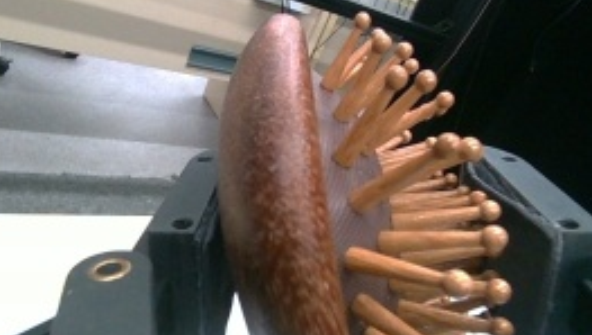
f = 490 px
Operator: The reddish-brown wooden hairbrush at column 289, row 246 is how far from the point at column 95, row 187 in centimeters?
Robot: 140 cm
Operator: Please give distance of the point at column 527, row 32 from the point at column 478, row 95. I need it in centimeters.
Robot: 21 cm
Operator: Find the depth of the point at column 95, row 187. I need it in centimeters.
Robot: 135 cm
